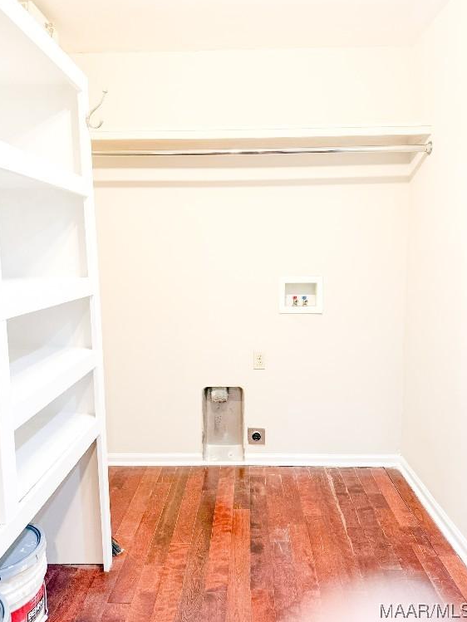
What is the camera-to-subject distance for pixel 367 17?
202cm

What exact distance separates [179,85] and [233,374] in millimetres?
1733

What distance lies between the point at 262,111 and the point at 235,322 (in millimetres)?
1240

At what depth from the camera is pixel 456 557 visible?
178 cm

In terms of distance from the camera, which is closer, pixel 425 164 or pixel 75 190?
pixel 75 190

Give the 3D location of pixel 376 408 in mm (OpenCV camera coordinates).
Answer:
(896, 612, 2565)

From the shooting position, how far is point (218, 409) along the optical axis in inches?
104

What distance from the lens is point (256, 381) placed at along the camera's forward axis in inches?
101

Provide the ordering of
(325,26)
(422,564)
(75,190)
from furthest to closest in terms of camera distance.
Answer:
(325,26), (422,564), (75,190)

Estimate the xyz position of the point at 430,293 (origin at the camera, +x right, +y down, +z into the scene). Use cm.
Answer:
(103, -9, 214)

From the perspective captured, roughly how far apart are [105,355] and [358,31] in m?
2.30

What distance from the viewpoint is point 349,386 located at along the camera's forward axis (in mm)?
2555

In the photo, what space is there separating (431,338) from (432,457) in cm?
62

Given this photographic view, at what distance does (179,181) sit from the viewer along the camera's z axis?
2427 millimetres

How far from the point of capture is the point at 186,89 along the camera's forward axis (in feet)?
7.73

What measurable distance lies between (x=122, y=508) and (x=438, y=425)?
1.69 meters

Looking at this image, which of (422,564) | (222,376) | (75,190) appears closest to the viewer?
(75,190)

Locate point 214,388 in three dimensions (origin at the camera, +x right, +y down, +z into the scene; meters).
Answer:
(-0.12, 0.49, 2.60)

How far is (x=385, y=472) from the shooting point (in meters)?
2.51

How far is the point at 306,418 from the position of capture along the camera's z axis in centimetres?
259

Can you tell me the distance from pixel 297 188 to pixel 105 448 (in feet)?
5.69

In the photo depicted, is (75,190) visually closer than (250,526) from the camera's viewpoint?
Yes

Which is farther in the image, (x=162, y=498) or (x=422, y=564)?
(x=162, y=498)
